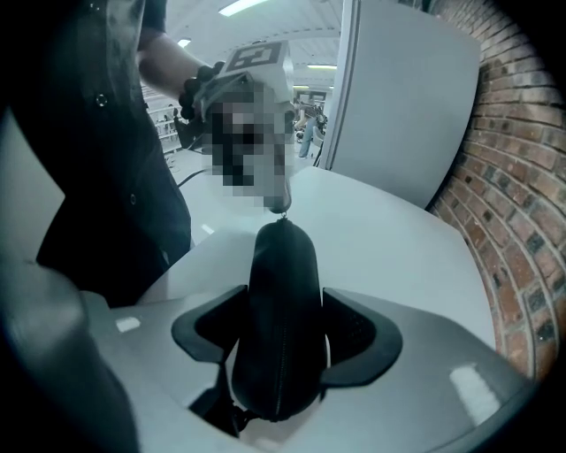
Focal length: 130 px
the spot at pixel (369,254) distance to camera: 0.19m
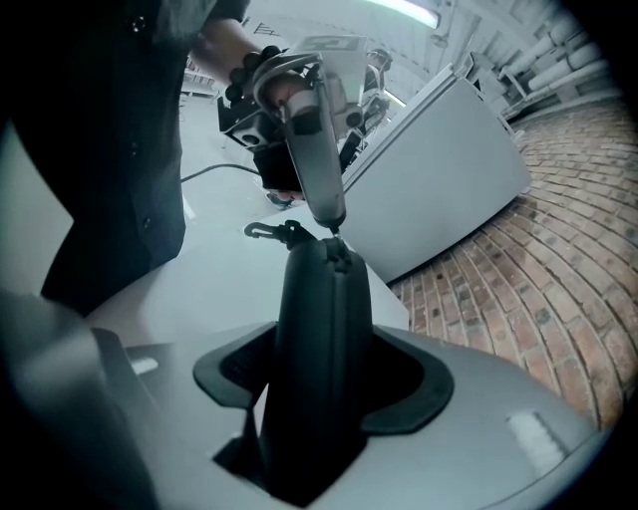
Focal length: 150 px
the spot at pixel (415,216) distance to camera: 0.57m
